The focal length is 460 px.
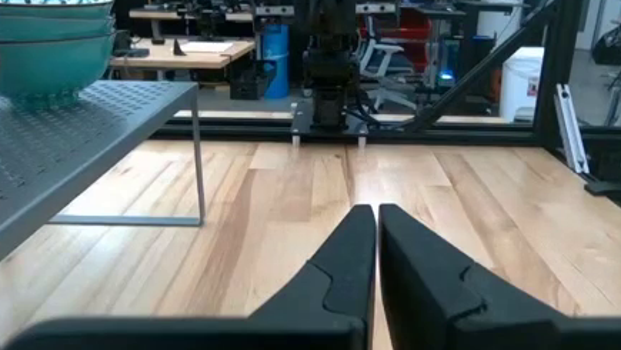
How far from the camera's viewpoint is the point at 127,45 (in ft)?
7.215

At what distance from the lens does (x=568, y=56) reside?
27.35 inches

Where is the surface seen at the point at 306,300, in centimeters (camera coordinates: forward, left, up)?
(6.4, 0.0, -1.7)

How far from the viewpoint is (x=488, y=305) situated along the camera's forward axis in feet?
0.203

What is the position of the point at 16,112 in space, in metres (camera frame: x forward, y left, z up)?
(0.348, 0.216, 0.047)

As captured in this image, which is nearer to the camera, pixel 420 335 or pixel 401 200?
pixel 420 335

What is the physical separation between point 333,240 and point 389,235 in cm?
1.3

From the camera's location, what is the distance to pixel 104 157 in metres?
0.274

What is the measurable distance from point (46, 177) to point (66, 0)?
237 millimetres

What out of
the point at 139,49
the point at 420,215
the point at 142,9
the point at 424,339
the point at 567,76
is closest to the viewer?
the point at 424,339

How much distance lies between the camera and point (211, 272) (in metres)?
0.433

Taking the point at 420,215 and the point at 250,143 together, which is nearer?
the point at 420,215

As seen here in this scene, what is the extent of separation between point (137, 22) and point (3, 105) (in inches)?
185.02

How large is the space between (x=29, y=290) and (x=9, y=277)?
0.034 m

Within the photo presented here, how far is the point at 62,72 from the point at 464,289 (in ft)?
1.161

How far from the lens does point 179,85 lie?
44.3 centimetres

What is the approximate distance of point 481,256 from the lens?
1.488 feet

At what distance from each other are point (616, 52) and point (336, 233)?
0.814 metres

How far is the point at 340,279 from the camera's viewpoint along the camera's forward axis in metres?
0.070

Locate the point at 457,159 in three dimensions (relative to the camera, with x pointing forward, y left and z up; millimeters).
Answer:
(700, -227, 24)

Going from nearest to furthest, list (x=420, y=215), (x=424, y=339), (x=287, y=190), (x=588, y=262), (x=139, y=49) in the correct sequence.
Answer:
(x=424, y=339), (x=588, y=262), (x=420, y=215), (x=287, y=190), (x=139, y=49)

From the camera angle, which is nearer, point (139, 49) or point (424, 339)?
point (424, 339)

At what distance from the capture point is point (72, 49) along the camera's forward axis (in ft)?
1.100
